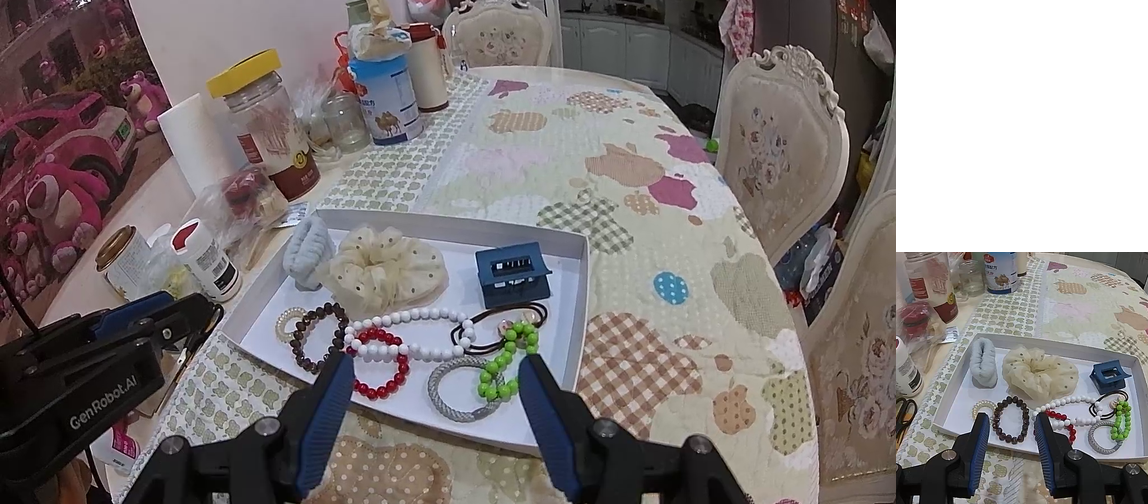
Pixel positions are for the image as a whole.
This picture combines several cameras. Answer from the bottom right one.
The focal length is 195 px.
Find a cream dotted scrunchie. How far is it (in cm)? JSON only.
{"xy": [1040, 374], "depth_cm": 30.7}
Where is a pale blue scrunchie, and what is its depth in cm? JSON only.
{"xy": [983, 362], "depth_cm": 31.5}
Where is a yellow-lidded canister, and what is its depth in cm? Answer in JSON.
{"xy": [930, 277], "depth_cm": 37.0}
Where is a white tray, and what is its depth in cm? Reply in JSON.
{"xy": [1147, 403], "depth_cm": 27.4}
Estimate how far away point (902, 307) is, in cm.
34.8
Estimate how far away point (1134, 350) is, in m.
0.387
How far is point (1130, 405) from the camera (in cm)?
29.8
